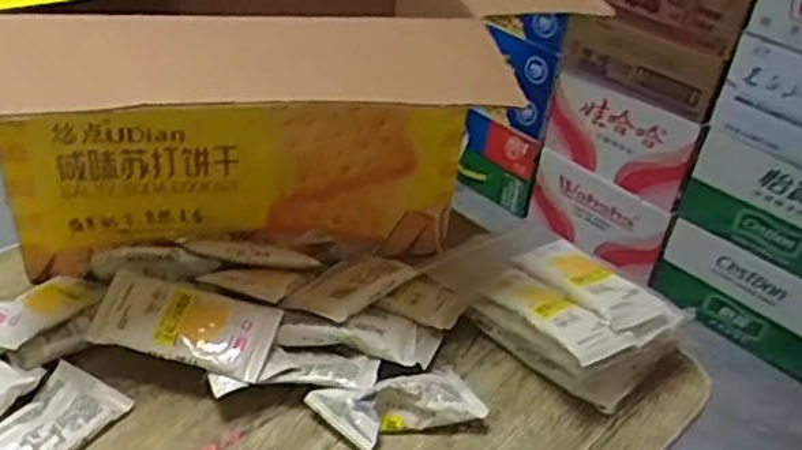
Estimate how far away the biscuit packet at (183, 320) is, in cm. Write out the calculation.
Endpoints: (100, 303), (271, 348)
True size ≈ 13.8 cm
Apparent size = √((271 − 100)² + (348 − 303)²) = 177 px
Focal length ≈ 760 px
Depth = focal length × true size / apparent size = 760 × 13.8 / 177 = 59.3 cm
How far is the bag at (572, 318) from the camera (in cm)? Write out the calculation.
Endpoints: (452, 248), (651, 370)
True size ≈ 20.8 cm
Apparent size = √((651 − 452)² + (370 − 248)²) = 233 px
Depth = focal length × true size / apparent size = 760 × 20.8 / 233 = 67.8 cm
